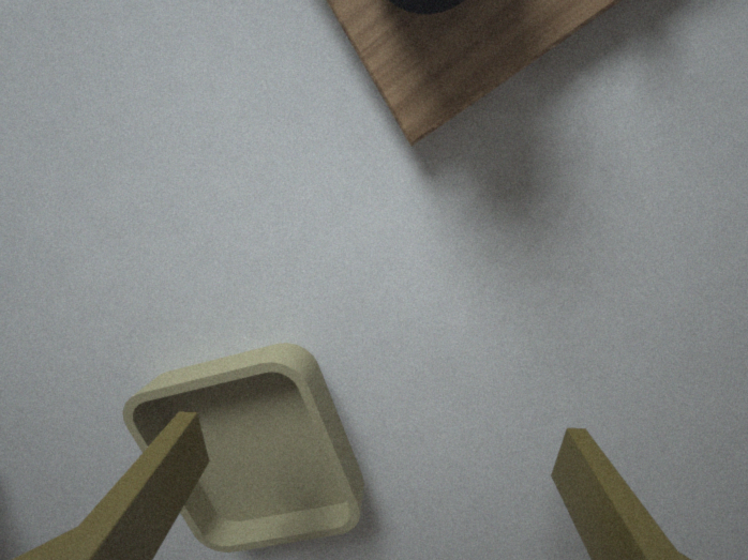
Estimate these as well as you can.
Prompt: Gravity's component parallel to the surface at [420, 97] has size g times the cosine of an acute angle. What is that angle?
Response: 90 degrees

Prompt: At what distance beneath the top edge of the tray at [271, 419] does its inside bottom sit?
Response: 12 mm

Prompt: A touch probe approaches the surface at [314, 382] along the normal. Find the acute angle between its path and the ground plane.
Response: 0 degrees

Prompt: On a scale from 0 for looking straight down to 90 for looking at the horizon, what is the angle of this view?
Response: 17 degrees

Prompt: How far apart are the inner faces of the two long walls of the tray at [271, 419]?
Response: 70 mm

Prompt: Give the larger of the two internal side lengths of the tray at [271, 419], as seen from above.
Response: 79 mm

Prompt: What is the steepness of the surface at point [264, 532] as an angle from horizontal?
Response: 90 degrees

